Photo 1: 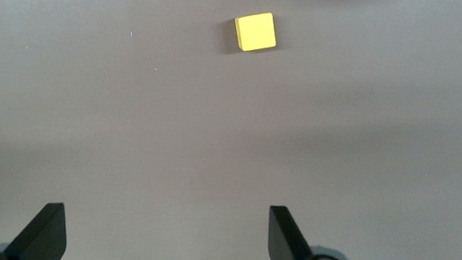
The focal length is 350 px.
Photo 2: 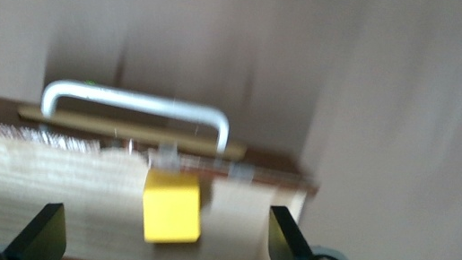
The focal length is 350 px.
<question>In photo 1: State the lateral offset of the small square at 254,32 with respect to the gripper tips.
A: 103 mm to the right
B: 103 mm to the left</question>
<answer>A</answer>
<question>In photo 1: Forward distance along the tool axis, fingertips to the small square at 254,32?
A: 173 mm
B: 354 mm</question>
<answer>B</answer>
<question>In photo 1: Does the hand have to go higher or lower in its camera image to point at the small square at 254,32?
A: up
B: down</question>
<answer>A</answer>
